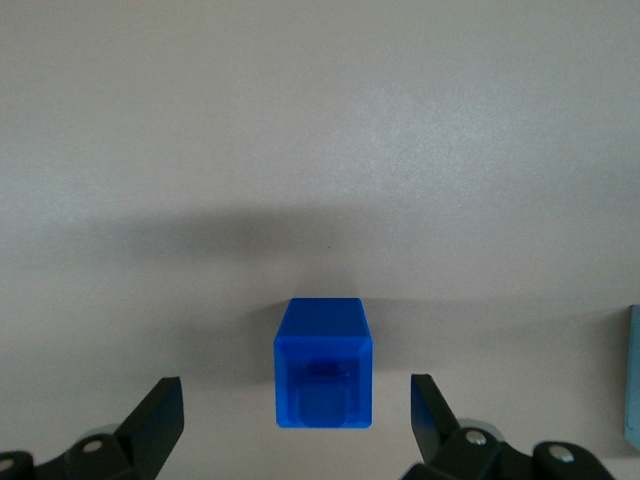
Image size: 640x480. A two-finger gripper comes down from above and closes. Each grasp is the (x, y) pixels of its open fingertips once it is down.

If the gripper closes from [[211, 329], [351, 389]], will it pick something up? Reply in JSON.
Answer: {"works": false, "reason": "finger_hits_object"}

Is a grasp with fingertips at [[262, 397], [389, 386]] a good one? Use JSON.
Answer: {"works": true}

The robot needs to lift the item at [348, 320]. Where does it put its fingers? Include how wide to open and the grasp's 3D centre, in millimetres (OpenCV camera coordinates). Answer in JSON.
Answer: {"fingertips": [[260, 360], [388, 361]], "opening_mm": 68, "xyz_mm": [0, 63, 202]}

